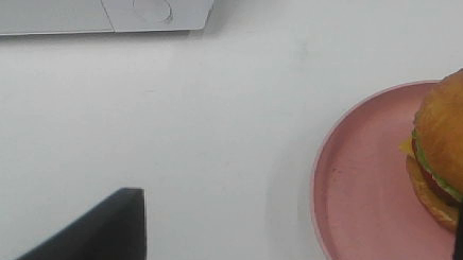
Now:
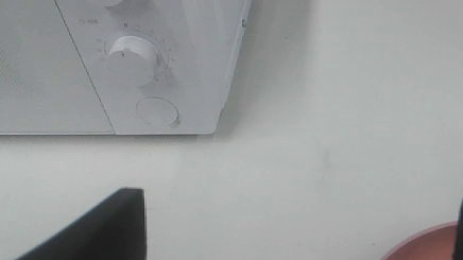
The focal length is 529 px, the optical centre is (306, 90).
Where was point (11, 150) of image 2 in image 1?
[20, 50]
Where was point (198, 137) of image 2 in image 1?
[189, 36]
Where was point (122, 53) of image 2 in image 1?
out of view
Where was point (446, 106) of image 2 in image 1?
[411, 4]
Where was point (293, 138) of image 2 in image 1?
[274, 34]
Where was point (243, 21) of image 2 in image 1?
out of view
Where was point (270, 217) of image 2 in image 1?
[255, 94]
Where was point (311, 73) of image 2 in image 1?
out of view
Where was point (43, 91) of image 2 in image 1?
out of view
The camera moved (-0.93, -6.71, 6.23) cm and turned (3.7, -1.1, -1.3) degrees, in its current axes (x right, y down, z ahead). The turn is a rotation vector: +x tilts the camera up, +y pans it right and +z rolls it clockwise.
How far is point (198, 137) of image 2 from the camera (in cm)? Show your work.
Same point in image 1: (189, 36)
Lens distortion: small
Without the rotation = (189, 36) rotated by (-3.7, 1.1, 1.3) degrees = (201, 68)
Shift in y = 68 − 137 = -69 px
Pixels from centre = 68 − 90 = -22 px
Depth = (focal length × move down − pixels from centre × move ahead) ÷ shift = (529 × (-6.71) − (-22) × 6.23) ÷ (-69) = (-3549.59 − (-137.06)) ÷ (-69) = -3412.53 ÷ (-69) = 49.5 cm
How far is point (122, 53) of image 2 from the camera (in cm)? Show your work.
Same point in image 1: out of view, so can't triangulate
Depth ≈ 39.6 cm
